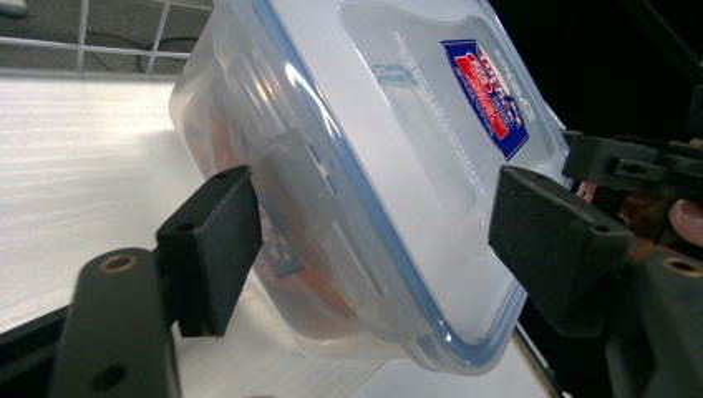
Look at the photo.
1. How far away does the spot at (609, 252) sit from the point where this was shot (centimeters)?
~7.3 cm
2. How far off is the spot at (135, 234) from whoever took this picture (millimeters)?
~301 mm
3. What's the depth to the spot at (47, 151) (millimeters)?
~293 mm
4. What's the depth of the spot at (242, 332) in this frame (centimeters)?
~31.0 cm
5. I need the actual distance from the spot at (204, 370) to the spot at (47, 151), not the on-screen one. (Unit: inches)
~8.7 in
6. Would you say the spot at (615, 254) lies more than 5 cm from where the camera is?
Yes
